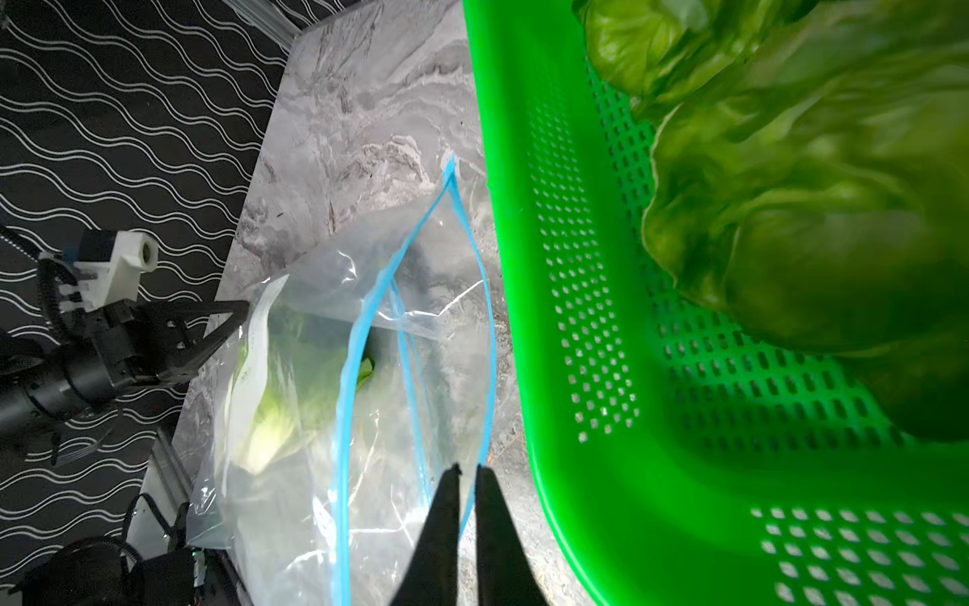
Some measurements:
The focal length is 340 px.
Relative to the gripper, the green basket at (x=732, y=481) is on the right.
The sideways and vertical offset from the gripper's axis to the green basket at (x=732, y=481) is 4.7 in right and 2.1 in down.
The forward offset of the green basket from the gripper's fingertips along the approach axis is 1.7 in.
